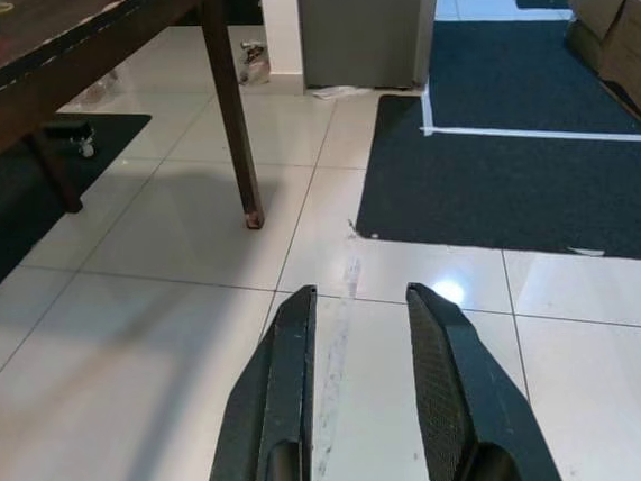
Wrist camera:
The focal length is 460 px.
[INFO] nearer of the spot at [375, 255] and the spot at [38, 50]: spot at [38, 50]
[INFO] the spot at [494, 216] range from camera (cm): 121.4
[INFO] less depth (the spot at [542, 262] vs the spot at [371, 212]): spot at [542, 262]
